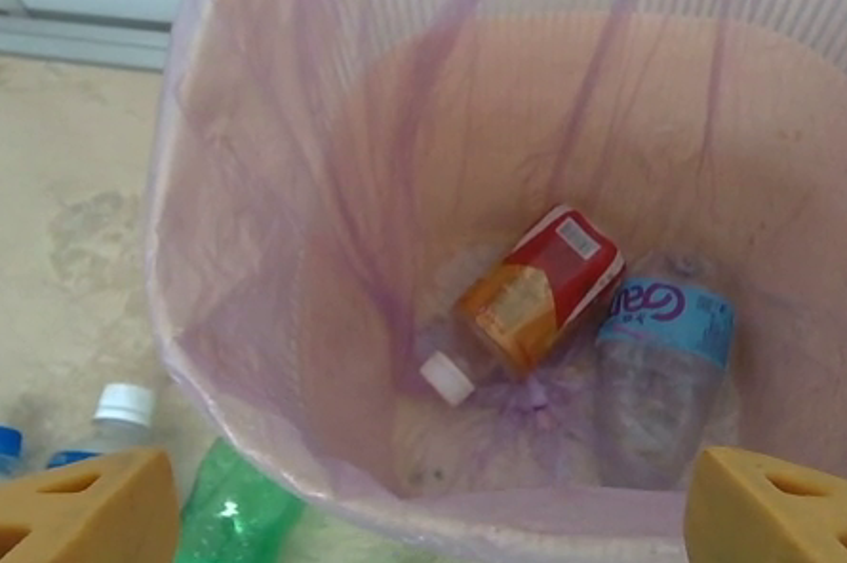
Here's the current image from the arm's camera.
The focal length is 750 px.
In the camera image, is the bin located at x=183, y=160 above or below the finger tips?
above
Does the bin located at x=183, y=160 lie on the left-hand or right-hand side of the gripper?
left
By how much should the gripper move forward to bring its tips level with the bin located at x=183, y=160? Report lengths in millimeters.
108 millimetres
